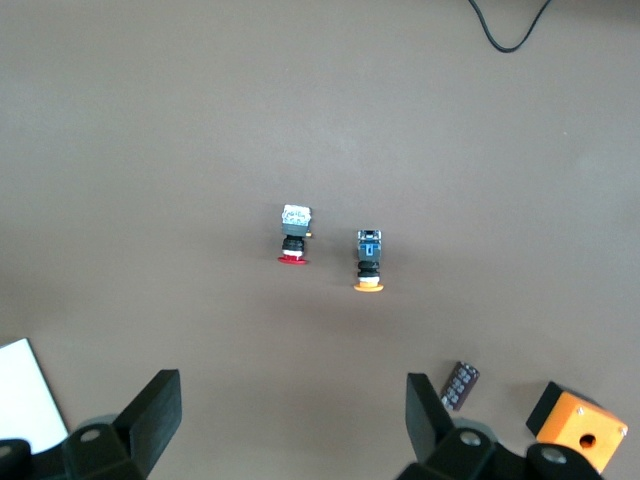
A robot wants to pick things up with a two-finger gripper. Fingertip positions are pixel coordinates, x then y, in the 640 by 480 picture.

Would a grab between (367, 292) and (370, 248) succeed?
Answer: No

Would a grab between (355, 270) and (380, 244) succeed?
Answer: No

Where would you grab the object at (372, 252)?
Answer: [[350, 257], [385, 257]]

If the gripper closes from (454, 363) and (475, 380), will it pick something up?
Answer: Yes

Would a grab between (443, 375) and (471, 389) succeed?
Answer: Yes

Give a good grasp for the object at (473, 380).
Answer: [[446, 410], [469, 355]]

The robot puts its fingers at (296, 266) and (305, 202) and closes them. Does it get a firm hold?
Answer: Yes

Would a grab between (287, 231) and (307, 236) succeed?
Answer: No

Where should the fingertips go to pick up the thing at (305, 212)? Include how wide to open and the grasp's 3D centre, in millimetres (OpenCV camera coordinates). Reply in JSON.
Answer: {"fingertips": [[276, 231], [318, 236]], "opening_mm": 57, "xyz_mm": [-34, -10, 528]}

